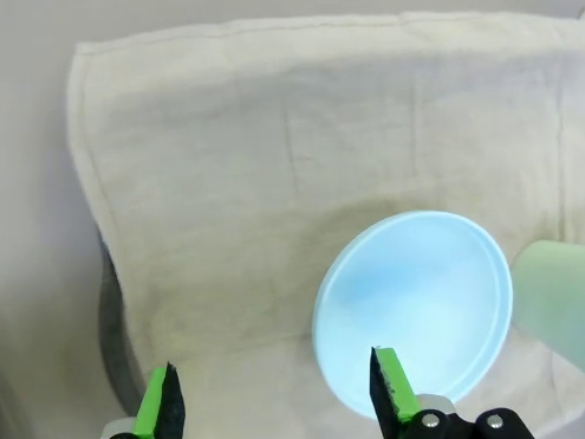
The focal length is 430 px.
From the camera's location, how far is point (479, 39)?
9.80 inches

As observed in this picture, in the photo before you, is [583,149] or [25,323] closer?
[25,323]

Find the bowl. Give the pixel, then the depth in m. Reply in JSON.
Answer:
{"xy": [416, 308], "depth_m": 0.241}

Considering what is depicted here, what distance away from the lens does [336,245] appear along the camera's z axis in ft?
0.773

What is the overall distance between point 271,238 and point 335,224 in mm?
36

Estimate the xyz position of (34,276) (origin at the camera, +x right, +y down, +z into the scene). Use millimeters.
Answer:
(-146, 33, 212)

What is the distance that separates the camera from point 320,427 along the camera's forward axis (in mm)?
239

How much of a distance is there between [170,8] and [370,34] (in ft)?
0.385

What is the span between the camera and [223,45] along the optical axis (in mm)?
216

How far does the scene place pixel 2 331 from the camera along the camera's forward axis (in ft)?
0.687

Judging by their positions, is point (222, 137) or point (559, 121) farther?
point (559, 121)

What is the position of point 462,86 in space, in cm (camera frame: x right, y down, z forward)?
(10.6, -8.1, 24.3)

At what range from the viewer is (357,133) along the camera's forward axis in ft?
0.746

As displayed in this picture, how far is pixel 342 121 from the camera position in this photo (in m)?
0.224

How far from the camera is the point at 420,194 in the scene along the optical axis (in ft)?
0.806

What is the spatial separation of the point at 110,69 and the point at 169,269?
0.369 feet

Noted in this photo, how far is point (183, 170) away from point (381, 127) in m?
0.109
